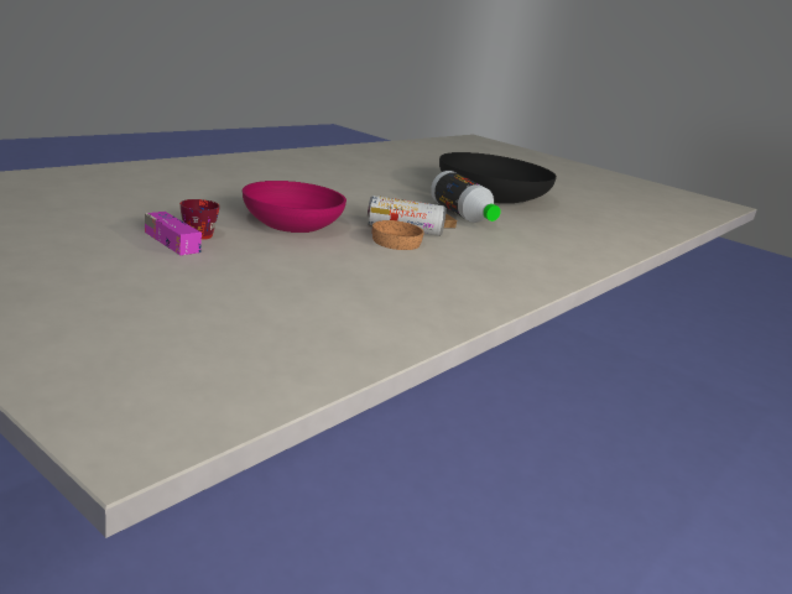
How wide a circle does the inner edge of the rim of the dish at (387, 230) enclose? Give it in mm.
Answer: 81 mm
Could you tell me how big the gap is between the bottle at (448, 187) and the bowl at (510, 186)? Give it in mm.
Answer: 18 mm
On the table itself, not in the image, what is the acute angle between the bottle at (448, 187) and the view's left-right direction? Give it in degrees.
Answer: 63°
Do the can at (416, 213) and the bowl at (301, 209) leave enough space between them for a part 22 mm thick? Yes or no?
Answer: yes
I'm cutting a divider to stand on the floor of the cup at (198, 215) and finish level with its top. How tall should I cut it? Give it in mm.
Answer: 46 mm
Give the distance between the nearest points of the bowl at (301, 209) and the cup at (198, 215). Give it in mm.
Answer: 60 mm
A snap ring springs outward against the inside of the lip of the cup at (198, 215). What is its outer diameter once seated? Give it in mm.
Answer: 54 mm
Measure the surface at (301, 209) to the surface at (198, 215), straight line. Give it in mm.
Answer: 157 mm
